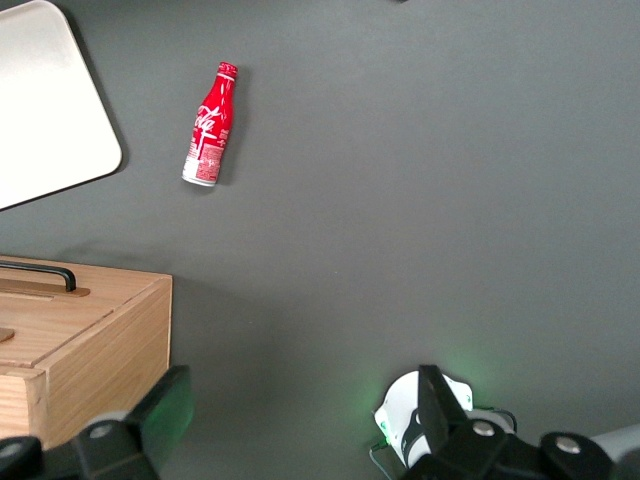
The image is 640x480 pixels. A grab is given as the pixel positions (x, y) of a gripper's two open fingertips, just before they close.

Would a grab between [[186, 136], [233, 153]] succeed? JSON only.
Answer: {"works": true}

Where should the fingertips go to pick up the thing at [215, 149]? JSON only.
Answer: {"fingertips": [[193, 118], [236, 132]]}

